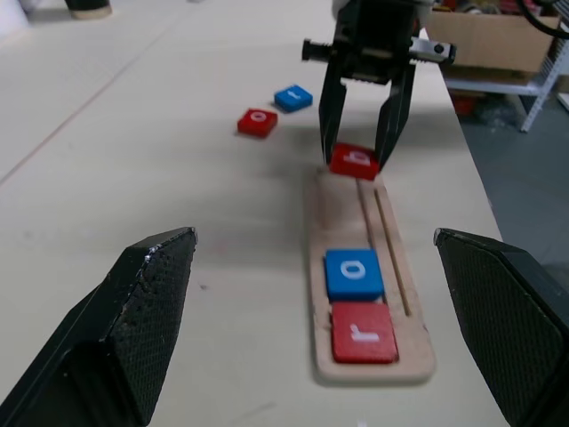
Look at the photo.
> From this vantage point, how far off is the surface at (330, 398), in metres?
The camera is 0.164 m from the surface at (330, 398).
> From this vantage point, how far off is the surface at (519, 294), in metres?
The camera is 0.067 m from the surface at (519, 294).
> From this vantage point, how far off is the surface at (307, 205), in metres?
The camera is 0.252 m from the surface at (307, 205).
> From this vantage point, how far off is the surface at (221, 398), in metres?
The camera is 0.164 m from the surface at (221, 398).
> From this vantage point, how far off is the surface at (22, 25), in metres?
The camera is 0.532 m from the surface at (22, 25).
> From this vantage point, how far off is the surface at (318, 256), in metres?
The camera is 0.217 m from the surface at (318, 256).
